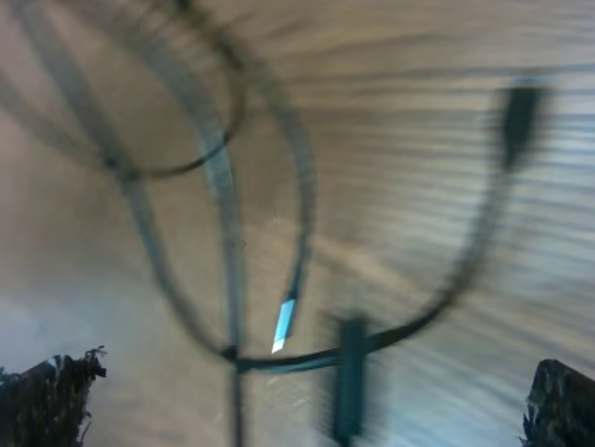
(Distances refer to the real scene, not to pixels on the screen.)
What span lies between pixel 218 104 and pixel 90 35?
0.166m

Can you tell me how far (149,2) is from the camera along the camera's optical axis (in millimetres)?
343

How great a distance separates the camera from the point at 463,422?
21.2 centimetres

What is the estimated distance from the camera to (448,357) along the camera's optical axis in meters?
0.217

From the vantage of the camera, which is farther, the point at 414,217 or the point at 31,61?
the point at 31,61

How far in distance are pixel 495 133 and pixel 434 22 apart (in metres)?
0.067

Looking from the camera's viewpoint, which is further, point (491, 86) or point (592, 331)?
point (491, 86)

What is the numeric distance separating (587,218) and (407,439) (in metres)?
0.137

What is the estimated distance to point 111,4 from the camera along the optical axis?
0.367 meters

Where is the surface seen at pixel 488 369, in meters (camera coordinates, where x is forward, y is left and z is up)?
(0.207, -0.089, -0.068)

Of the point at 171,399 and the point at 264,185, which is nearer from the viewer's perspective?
the point at 264,185

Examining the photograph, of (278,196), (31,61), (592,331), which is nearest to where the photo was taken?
(592,331)

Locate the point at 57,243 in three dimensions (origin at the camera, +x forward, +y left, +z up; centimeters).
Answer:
(39.6, 20.7, -1.7)

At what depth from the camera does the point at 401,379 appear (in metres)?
0.229

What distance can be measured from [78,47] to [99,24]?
32 millimetres

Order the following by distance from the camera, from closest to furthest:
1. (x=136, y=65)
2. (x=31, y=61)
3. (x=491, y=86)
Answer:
1. (x=491, y=86)
2. (x=136, y=65)
3. (x=31, y=61)

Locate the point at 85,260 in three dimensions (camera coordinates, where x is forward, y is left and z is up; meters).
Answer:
(0.373, 0.173, -0.030)

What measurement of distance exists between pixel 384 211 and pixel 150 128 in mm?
195

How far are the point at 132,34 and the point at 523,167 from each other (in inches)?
11.91

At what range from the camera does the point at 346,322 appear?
0.247 meters

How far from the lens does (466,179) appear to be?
0.215 m

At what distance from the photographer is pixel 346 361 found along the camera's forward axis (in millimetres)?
246

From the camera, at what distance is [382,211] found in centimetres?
23.7
